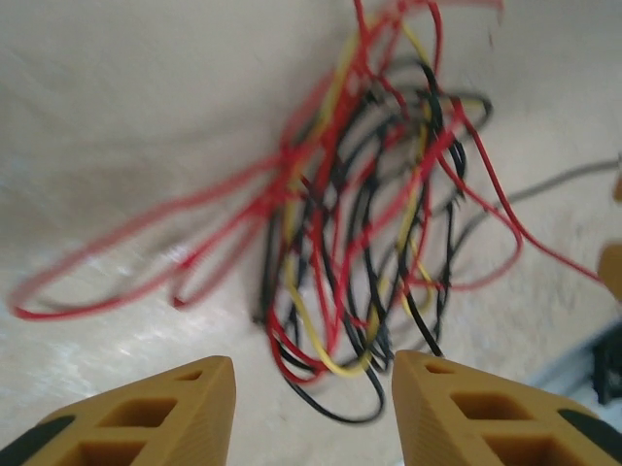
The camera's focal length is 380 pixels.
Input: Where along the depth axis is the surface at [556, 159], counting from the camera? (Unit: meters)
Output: 0.273m, roughly.
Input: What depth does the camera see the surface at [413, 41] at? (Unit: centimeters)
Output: The camera is 19.5cm from the surface at [413, 41].
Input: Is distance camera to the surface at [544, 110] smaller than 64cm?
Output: yep
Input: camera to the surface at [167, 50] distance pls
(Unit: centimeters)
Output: 14.5cm from the camera.
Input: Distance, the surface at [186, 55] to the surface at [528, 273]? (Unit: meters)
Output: It's about 0.269m.
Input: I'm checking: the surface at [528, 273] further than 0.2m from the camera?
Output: yep
